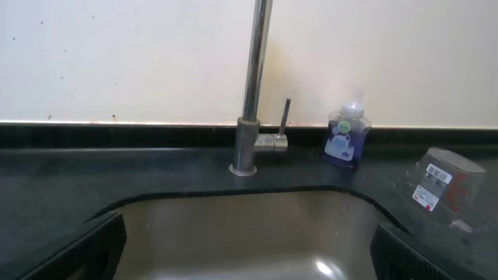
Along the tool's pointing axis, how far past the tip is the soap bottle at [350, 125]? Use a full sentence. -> Depth-wise, along the approach, the soap bottle at [350, 125] lies in front of the fingers by 37 centimeters.
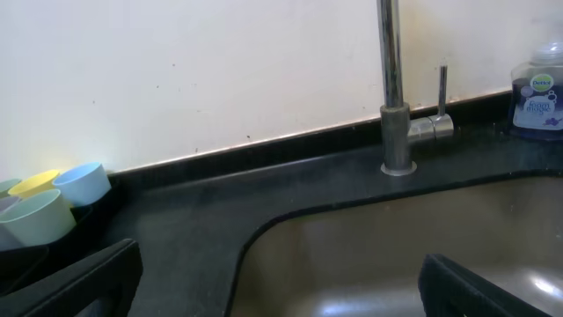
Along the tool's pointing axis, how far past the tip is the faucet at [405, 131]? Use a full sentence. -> Depth-wise, along the approach, the faucet at [405, 131] lies in front of the fingers by 28 centimeters.
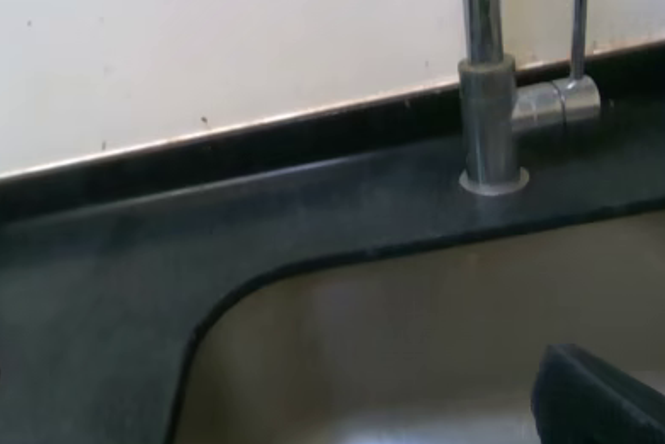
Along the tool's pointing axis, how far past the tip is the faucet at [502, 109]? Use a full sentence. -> Depth-wise, along the approach, the faucet at [502, 109] lies in front of the fingers by 28 centimeters.
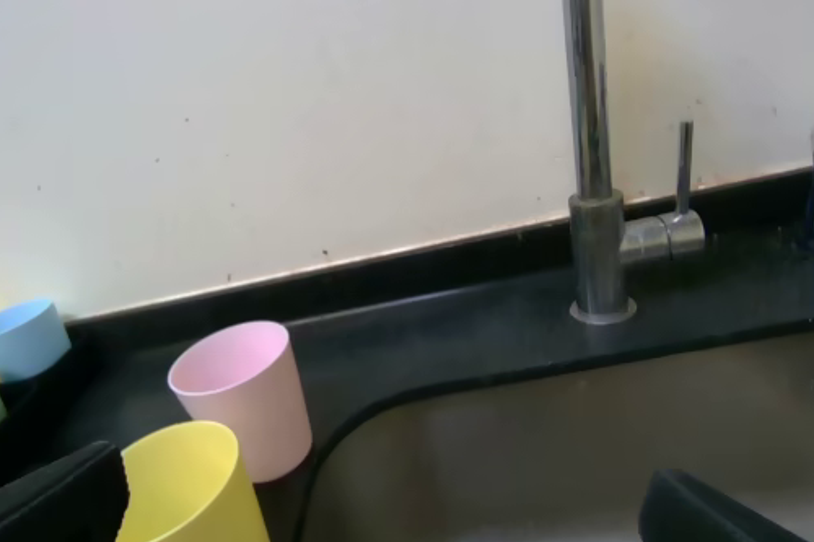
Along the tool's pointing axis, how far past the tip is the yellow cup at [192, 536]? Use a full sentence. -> Depth-wise, along the approach, the yellow cup at [192, 536] lies in front of the fingers by 7 centimeters.
